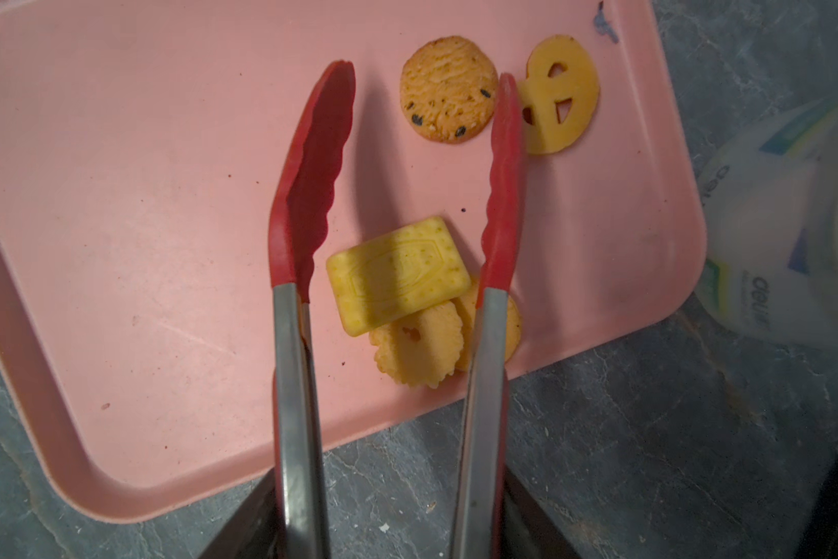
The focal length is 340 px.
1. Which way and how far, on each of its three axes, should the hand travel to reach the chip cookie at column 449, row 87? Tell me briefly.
Head 0.9 in right, 3.8 in up and 4.2 in forward.
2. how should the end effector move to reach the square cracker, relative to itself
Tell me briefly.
0.0 in right, 1.2 in up and 2.7 in forward, gripper frame.
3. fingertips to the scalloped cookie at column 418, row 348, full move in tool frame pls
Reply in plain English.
To get to the scalloped cookie at column 418, row 348: 0.4 in right, 0.2 in up and 2.4 in forward.
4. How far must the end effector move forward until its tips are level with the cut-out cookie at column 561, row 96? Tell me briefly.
It's 4.3 in.
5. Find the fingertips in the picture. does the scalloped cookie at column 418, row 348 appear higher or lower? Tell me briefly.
The scalloped cookie at column 418, row 348 is higher in the picture.
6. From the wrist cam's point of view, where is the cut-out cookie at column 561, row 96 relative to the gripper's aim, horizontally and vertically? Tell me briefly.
Roughly 2.9 in right and 3.7 in up.
